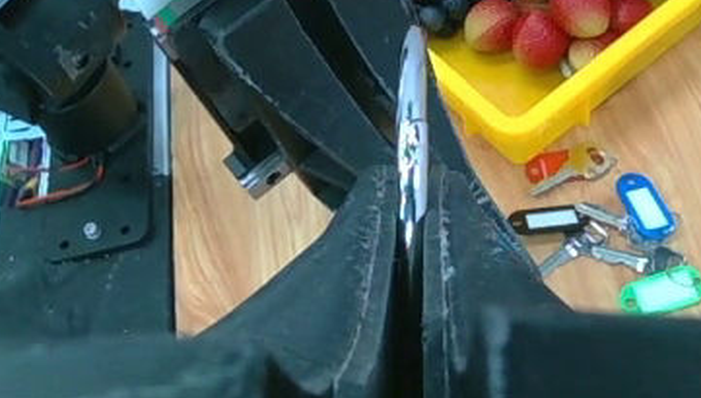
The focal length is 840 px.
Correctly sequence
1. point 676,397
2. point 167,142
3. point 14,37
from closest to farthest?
point 676,397 → point 14,37 → point 167,142

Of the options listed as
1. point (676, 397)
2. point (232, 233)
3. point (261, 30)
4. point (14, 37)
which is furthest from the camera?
point (232, 233)

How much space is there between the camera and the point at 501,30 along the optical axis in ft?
1.757

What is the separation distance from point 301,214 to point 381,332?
0.456m

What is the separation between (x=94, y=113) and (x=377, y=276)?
482 millimetres

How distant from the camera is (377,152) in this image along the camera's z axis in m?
0.239

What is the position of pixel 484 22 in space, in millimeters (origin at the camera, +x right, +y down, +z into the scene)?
(89, -117, 538)

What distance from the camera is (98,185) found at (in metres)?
0.569

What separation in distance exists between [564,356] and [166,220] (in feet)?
1.753

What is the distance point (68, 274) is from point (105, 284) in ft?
0.089

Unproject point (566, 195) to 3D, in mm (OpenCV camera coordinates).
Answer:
(132, -3, 505)

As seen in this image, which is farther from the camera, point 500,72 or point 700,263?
point 500,72

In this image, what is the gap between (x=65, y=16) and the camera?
1.576 ft

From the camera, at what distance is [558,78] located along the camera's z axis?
0.539 meters

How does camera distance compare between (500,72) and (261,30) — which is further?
(500,72)

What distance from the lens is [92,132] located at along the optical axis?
21.81 inches

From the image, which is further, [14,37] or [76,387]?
[14,37]

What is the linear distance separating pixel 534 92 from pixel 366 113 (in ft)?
1.073

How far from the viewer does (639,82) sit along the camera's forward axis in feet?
1.744

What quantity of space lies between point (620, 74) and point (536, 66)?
0.053 m

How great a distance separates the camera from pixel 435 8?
554 millimetres

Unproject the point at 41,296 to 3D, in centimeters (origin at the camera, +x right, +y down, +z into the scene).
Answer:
(-18.9, 5.8, 54.1)

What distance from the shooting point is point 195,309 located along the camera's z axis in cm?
52.0
